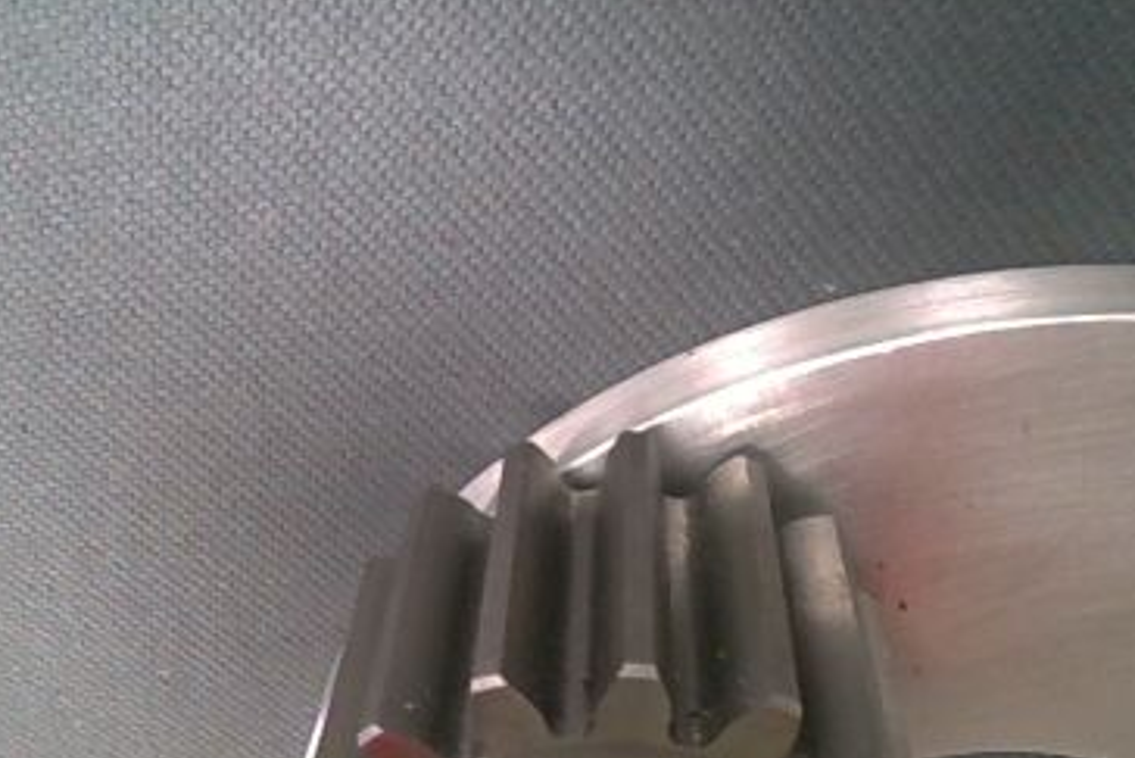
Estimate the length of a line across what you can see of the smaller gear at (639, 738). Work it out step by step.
Real span ~ 3.8 cm
Opposite edges: (315, 748), (892, 731)
Span in the image = sqrt((892 - 315)**2 + (748 - 731)**2) = 577 px
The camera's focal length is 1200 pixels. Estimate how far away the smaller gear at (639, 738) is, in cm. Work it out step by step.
Distance from the camera = focal length * real span / span in the image = 1200 * 3.8 / 577 = 7.9 cm
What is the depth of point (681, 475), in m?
0.095
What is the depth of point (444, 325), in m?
0.096
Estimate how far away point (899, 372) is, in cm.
8.9
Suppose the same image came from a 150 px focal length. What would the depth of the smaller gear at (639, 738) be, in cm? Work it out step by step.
Distance from the camera = focal length * real span / span in the image = 150 * 3.8 / 577 = 1.0 cm
